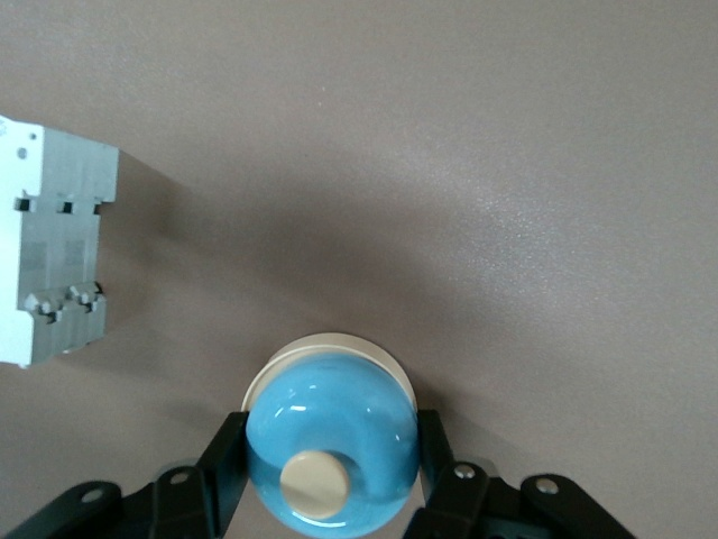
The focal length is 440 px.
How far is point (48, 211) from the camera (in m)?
0.137
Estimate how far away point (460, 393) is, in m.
0.159
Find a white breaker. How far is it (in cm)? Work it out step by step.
Pixel: (58, 174)
Edges: (59, 131), (59, 353)
Size in pixels = 353 − 131 = 222 px
Real size ≈ 7.3 cm
Depth = focal length × real size / size in pixels = 440 × 7.3 / 222 = 14.5 cm
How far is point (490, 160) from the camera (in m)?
0.149
